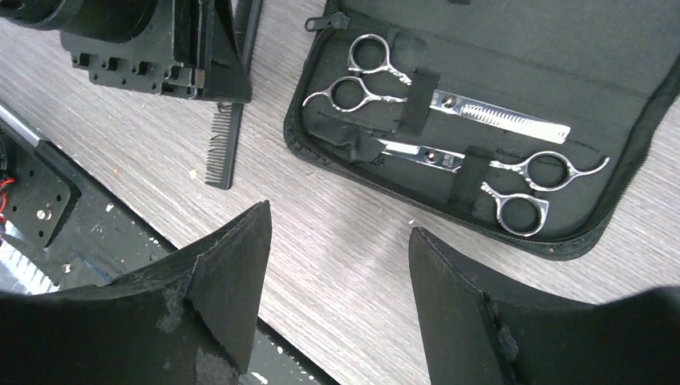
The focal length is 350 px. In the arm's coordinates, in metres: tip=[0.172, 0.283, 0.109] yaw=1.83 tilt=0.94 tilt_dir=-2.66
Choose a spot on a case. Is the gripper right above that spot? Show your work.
Case: at (570, 62)
Spot straight below the gripper: (378, 220)
Error right in the picture ≈ 0.118 m
Error up in the picture ≈ 0.097 m
Picture right, in the arm's axes = (cos(yaw), sin(yaw)) = (cos(1.83), sin(1.83)) = (-0.256, 0.967)
Picture up, in the arm's axes = (-sin(yaw), cos(yaw)) = (-0.967, -0.256)
Move = error right * picture right + error up * picture up = 0.118 * (-0.256, 0.967) + 0.097 * (-0.967, -0.256) = (-0.124, 0.089) m
Target = tip + move = (0.172, 0.283) + (-0.124, 0.089) = (0.048, 0.372) m
Distance to move = sqrt((-0.124)^2 + 0.089^2) = 0.153 m
Lined up (within 0.02 m)? 0.153 >= 0.02, so no
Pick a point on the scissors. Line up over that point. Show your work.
Scissors: at (454, 104)
Spot straight below the gripper: (378, 220)
Error right in the picture ≈ 0.051 m
Error up in the picture ≈ 0.074 m
Picture right, in the arm's axes = (cos(yaw), sin(yaw)) = (cos(1.83), sin(1.83)) = (-0.256, 0.967)
Picture up, in the arm's axes = (-sin(yaw), cos(yaw)) = (-0.967, -0.256)
Move = error right * picture right + error up * picture up = 0.051 * (-0.256, 0.967) + 0.074 * (-0.967, -0.256) = (-0.085, 0.030) m
Target = tip + move = (0.172, 0.283) + (-0.085, 0.030) = (0.087, 0.313) m
Distance to move = sqrt((-0.085)^2 + 0.030^2) = 0.090 m
Lined up before moving (within 0.02 m)? 0.090 >= 0.02, so no
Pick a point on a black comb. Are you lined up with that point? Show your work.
Black comb: at (225, 127)
Spot straight below the gripper: (378, 220)
Error right in the picture ≈ -0.120 m
Error up in the picture ≈ 0.070 m
Picture right, in the arm's axes = (cos(yaw), sin(yaw)) = (cos(1.83), sin(1.83)) = (-0.256, 0.967)
Picture up, in the arm's axes = (-sin(yaw), cos(yaw)) = (-0.967, -0.256)
Move = error right * picture right + error up * picture up = -0.120 * (-0.256, 0.967) + 0.070 * (-0.967, -0.256) = (-0.037, -0.134) m
Target = tip + move = (0.172, 0.283) + (-0.037, -0.134) = (0.135, 0.149) m
Distance to move = sqrt((-0.037)^2 + (-0.134)^2) = 0.139 m
Lined up (within 0.02 m)? 0.139 >= 0.02, so no
